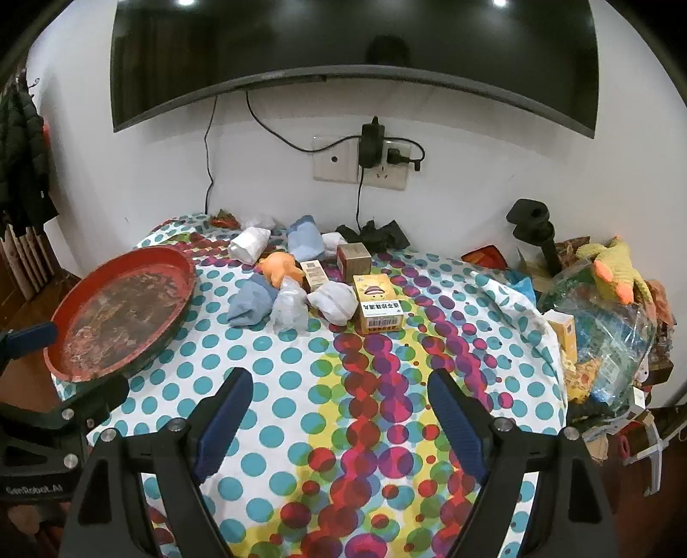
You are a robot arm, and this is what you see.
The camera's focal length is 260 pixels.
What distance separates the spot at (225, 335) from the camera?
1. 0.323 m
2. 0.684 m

1

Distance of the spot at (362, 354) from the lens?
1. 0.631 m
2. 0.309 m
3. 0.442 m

2

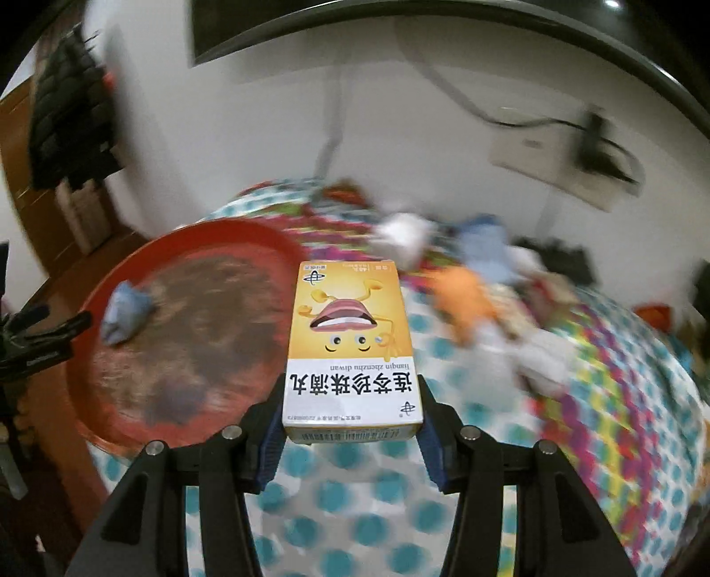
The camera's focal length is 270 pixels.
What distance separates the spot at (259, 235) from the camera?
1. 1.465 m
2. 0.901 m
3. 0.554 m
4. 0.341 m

4

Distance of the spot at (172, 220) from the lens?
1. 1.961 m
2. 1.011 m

2

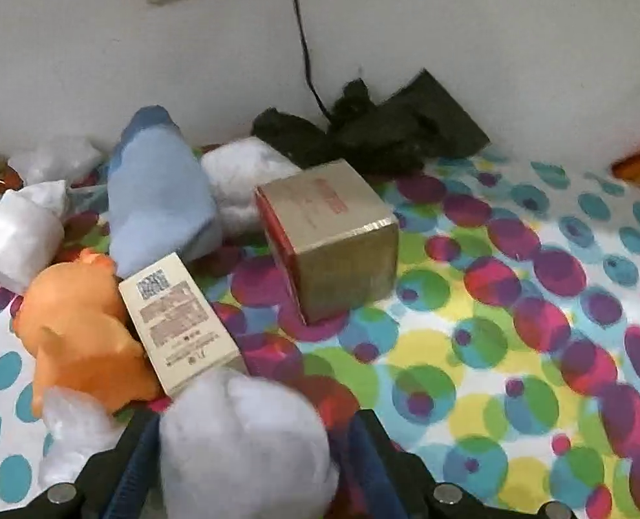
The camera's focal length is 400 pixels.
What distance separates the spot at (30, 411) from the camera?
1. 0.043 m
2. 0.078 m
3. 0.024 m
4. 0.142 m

4

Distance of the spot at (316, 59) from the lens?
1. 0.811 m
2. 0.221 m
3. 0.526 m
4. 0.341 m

2

